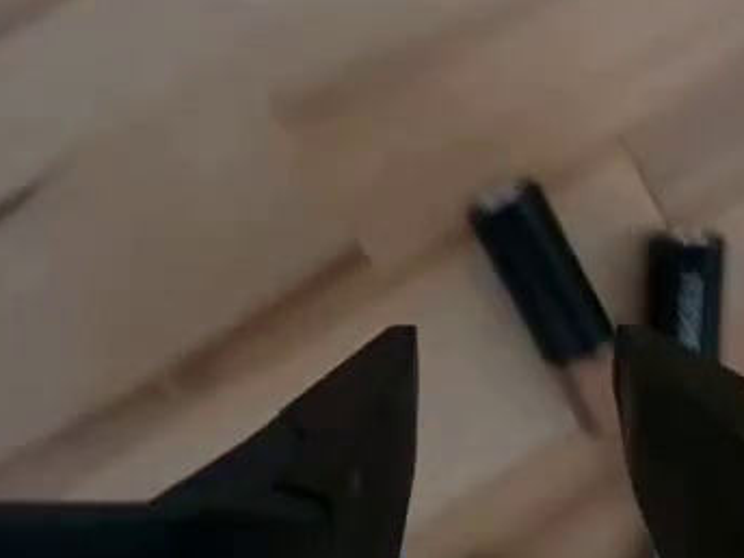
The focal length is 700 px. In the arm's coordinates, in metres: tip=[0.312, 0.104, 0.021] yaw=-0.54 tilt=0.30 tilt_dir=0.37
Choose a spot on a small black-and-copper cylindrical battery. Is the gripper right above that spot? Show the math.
Small black-and-copper cylindrical battery: at (515, 221)
Where the gripper would land: (478, 324)
Gap right in the picture ~ 0.005 m
Gap up in the picture ~ 0.021 m
Picture right, in the arm's axes = (cos(yaw), sin(yaw)) = (cos(-0.54), sin(-0.54)) = (0.858, -0.514)
Picture up, in the arm's axes = (-sin(yaw), cos(yaw)) = (0.514, 0.858)
Move = gap right * picture right + gap up * picture up = 0.005 * (0.858, -0.514) + 0.021 * (0.514, 0.858) = (0.015, 0.015) m
Goal = tip + move = (0.312, 0.104) + (0.015, 0.015) = (0.327, 0.119) m
Length of the move = sqrt(0.015**2 + 0.015**2) = 0.021 m
Lined up (within 0.02 m)? 0.021 >= 0.02, so no
